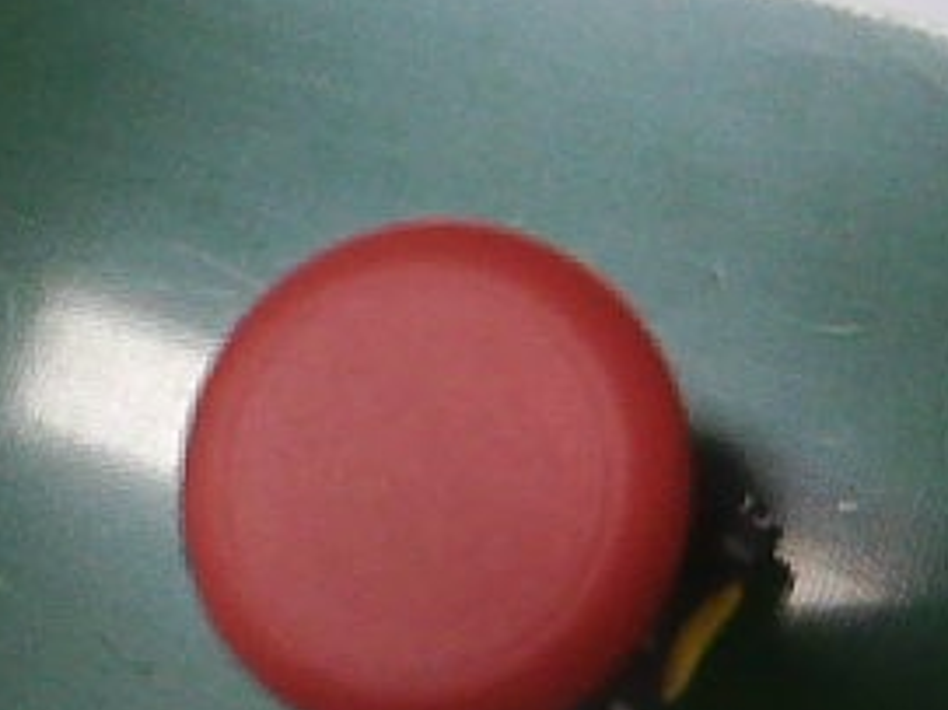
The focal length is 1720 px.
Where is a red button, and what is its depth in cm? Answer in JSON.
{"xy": [435, 463], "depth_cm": 10.8}
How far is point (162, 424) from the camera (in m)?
0.204
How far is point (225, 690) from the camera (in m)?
0.198
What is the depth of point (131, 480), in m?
0.203
